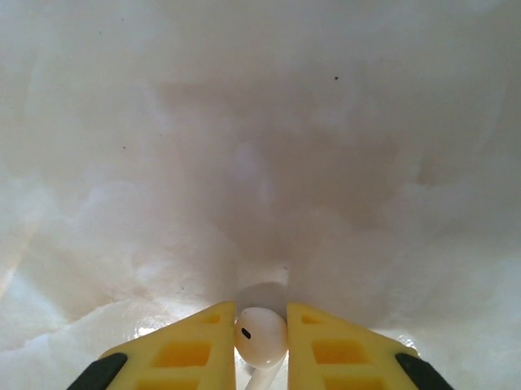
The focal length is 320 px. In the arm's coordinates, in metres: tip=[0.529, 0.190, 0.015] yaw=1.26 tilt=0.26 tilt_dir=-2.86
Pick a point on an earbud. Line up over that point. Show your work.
Earbud: pixel (261, 331)
Where the gripper would land: (262, 319)
Gap right in the picture ~ 0.000 m
Gap up in the picture ~ 0.000 m
Picture right, in the arm's axes = (cos(yaw), sin(yaw)) = (cos(1.26), sin(1.26)) = (0.306, 0.952)
Picture up, in the arm's axes = (-sin(yaw), cos(yaw)) = (-0.952, 0.306)
Move = gap right * picture right + gap up * picture up = 0.000 * (0.306, 0.952) + 0.000 * (-0.952, 0.306) = (0.000, 0.000) m
Target = tip + move = (0.529, 0.190) + (0.000, 0.000) = (0.529, 0.190) m
Length of the move = sqrt(0.000**2 + 0.000**2) = 0.000 m
Lined up to begin with (within 0.02 m)? 0.000 < 0.02, so yes
